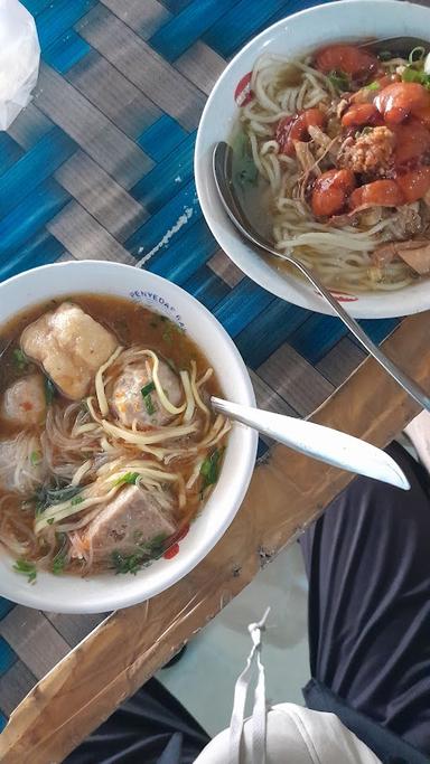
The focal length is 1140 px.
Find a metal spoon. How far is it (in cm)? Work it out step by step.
Location: (318, 443)
Endpoints: (211, 401), (405, 477)
Apparent size = sqrt((405 - 211)^2 + (477 - 401)^2) = 208 px
Real size ≈ 10.3 cm
Depth = focal length * real size / apparent size = 1140 * 10.3 / 208 = 56.5 cm
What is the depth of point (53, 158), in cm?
68.5
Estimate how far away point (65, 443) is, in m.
0.644
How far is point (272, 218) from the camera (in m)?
0.676
